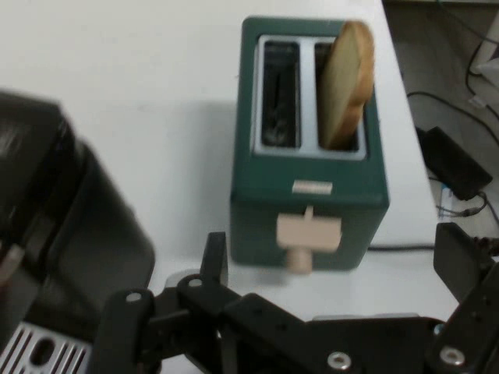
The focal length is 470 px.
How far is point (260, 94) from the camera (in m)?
0.422
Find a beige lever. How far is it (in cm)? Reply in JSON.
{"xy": [306, 234], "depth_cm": 36.7}
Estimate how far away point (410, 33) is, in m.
1.586
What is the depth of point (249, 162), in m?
0.382
